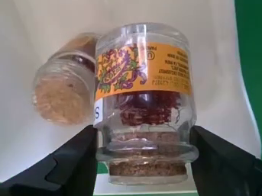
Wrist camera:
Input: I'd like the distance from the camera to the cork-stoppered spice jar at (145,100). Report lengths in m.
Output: 0.087
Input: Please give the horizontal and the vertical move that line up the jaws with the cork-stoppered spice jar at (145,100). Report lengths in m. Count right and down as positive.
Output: -0.002, -0.024
